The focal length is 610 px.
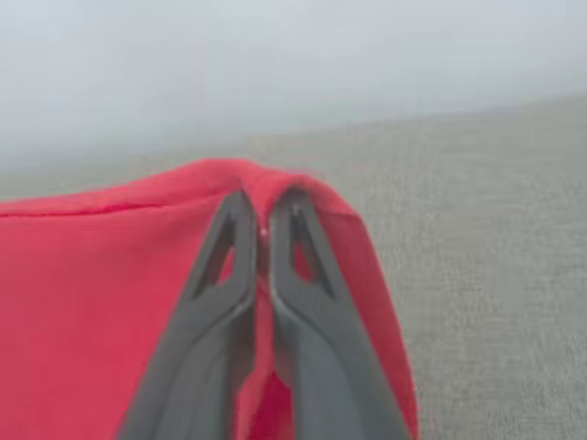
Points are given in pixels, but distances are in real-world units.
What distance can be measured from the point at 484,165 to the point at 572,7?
9.42 inches

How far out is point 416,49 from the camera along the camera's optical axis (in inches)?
22.16

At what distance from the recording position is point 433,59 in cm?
56.8

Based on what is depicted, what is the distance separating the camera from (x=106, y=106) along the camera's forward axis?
63.9cm

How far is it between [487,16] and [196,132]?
0.320 meters

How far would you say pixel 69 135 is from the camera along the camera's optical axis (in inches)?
26.41

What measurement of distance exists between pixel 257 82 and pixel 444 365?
396mm

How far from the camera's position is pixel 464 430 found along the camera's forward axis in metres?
0.261

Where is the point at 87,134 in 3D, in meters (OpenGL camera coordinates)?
(-0.233, 0.098, -0.668)

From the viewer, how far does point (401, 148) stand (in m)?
0.422

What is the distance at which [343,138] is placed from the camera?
45.5cm

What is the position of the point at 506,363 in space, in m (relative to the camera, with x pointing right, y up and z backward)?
(0.098, -0.066, -0.279)

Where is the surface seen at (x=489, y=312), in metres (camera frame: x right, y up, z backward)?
(0.097, -0.046, -0.300)

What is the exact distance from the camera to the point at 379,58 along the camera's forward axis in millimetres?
573

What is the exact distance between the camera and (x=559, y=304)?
295 millimetres
